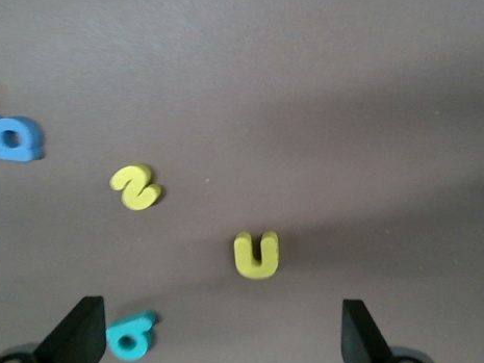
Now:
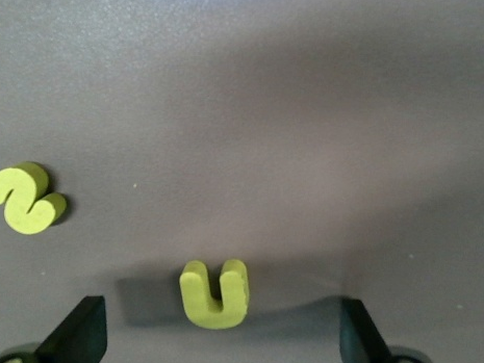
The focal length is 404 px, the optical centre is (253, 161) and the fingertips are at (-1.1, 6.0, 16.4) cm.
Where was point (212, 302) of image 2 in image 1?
[254, 260]
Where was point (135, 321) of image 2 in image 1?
[201, 272]
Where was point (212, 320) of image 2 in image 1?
[254, 272]
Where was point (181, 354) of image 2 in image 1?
[231, 296]
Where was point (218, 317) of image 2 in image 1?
[258, 270]
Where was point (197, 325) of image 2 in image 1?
[243, 275]
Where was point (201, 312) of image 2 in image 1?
[247, 266]
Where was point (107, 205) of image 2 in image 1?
[189, 192]
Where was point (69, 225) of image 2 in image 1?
[163, 204]
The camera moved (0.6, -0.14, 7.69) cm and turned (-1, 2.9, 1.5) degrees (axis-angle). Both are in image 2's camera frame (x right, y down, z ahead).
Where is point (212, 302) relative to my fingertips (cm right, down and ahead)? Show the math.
Same point in image 1: (254, 260)
Lens distortion: small
Without the rotation = (254, 260) rotated by (1, -2.9, -1.5) degrees = (236, 253)
Disparity in y = 253 - 302 = -49 px
Pixels from centre = 253 - 161 = 92 px
Depth = (focal length × move down - pixels from centre × move ahead) / disparity = (404 × (-0.14) - 92 × 7.69) / (-49) = (-56.56 - 707.48) / (-49) = -764.04 / (-49) = 15.6 cm
Right of the camera = (x - centre x) × depth / focal length = (212 - 253) × 15.6 / 404 = -1.6 cm
Down from the camera = (y - centre y) × depth / focal length = (302 - 161) × 15.6 / 404 = 5.4 cm
Offset = (right, down, depth) - fingertips = (-1.6, 5.4, 15.6) - (-1.1, 6.0, 16.4) = (-0.5, -0.6, -0.8) cm
Between the fingers? yes
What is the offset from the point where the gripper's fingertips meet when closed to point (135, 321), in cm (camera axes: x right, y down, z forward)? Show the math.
Same point in image 1: (201, 272)
Lens distortion: small
Without the rotation = (201, 272) rotated by (1, -2.9, -1.5) degrees = (183, 267)
Disparity in y = 267 - 321 = -54 px
Pixels from centre = 267 - 161 = 106 px
Depth = (focal length × move down - pixels from centre × move ahead) / disparity = (404 × (-0.14) - 106 × 7.69) / (-54) = (-56.56 - 815.14) / (-54) = -871.7 / (-54) = 16.1 cm
Right of the camera = (x - centre x) × depth / focal length = (135 - 253) × 16.1 / 404 = -4.7 cm
Down from the camera = (y - centre y) × depth / focal length = (321 - 161) × 16.1 / 404 = 6.4 cm
Offset = (right, down, depth) - fingertips = (-4.7, 6.4, 16.1) - (-1.1, 6.0, 16.4) = (-3.6, 0.4, -0.3) cm
Between the fingers? maybe
